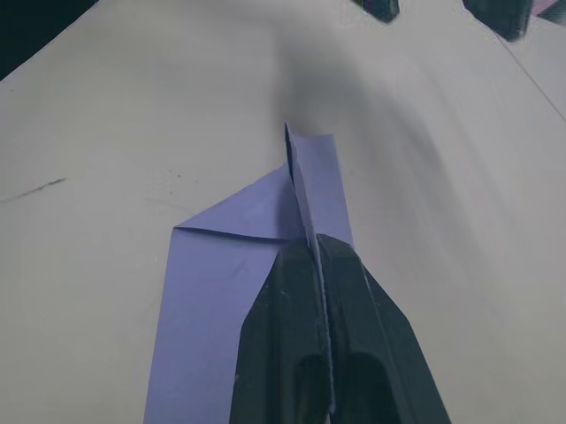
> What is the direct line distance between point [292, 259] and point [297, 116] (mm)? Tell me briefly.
Point [292, 259] and point [297, 116] are 144 millimetres apart.
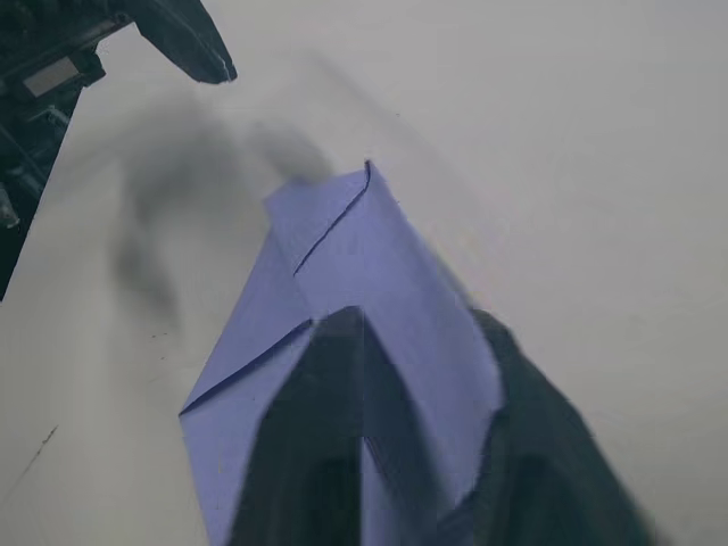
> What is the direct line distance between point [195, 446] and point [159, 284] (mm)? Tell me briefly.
Point [195, 446] and point [159, 284] are 75 millimetres apart.
